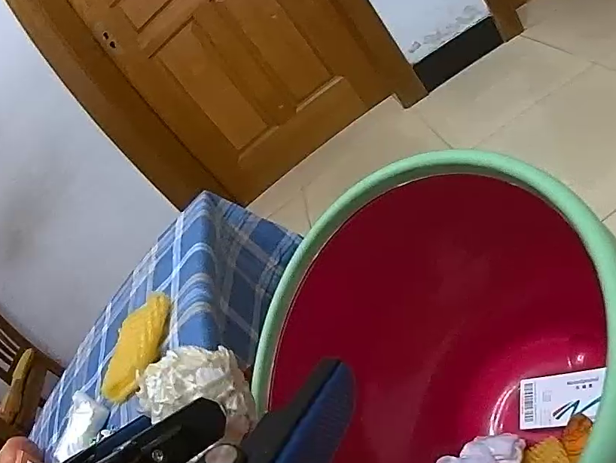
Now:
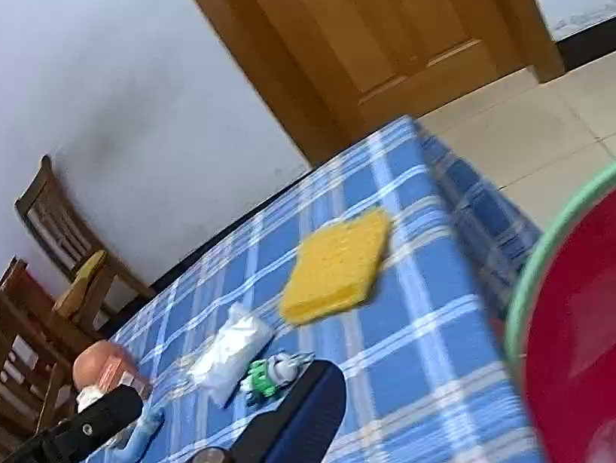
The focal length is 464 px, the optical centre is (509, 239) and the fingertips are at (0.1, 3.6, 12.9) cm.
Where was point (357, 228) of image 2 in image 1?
[143, 312]
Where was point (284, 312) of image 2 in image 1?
[106, 394]
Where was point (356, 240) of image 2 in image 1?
[141, 324]
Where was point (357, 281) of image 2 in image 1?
[136, 362]
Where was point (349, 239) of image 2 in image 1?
[137, 323]
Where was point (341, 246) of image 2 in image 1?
[133, 331]
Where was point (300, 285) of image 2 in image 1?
[114, 368]
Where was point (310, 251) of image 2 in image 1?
[122, 336]
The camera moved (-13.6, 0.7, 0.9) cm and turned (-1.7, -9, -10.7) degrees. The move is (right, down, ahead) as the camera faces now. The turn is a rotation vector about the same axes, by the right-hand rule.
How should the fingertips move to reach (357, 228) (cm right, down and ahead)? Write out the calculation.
In image 1: (143, 312)
Lens distortion: too large to triangulate
Estimated depth ≈ 31.1 cm
Right of the camera ≈ -10.6 cm
Down from the camera ≈ -0.8 cm
From the fingertips = (right, down, depth) − fingertips = (-10.6, -0.8, 31.1) − (0.1, 3.6, 12.9) = (-10.7, -4.4, 18.2) cm
If I closed now, would that point be between the fingertips? no
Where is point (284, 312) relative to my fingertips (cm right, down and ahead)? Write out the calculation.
In image 1: (106, 394)
Lens distortion: too large to triangulate
Estimated depth ≈ 28.2 cm
Right of the camera ≈ -15.1 cm
Down from the camera ≈ 4.9 cm
From the fingertips = (right, down, depth) − fingertips = (-15.1, 4.9, 28.2) − (0.1, 3.6, 12.9) = (-15.2, 1.3, 15.3) cm
If I closed now, would that point be between the fingertips? no
